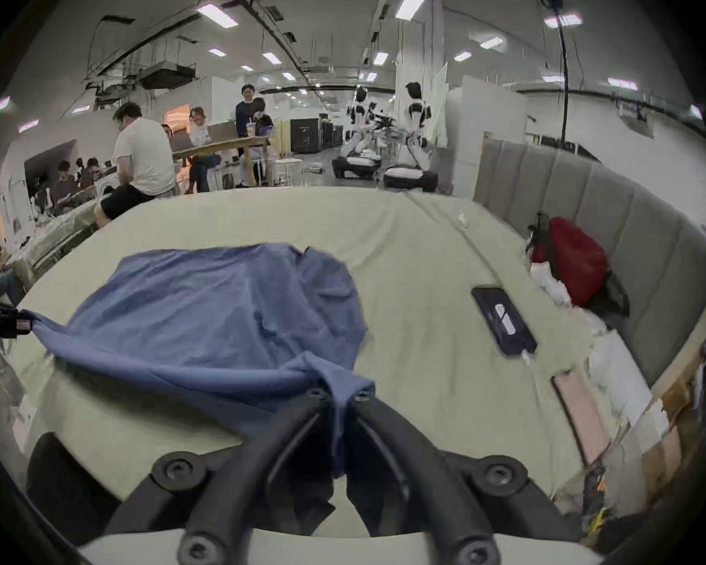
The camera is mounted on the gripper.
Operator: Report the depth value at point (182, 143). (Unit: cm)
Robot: 153.6 centimetres
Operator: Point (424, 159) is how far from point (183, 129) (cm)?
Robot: 708.1 centimetres
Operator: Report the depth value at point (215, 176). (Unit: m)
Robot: 2.359 metres
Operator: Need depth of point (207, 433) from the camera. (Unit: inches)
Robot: 6.6 inches
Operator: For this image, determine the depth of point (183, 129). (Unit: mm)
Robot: 4475 millimetres
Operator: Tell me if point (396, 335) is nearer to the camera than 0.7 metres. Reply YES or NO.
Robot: YES
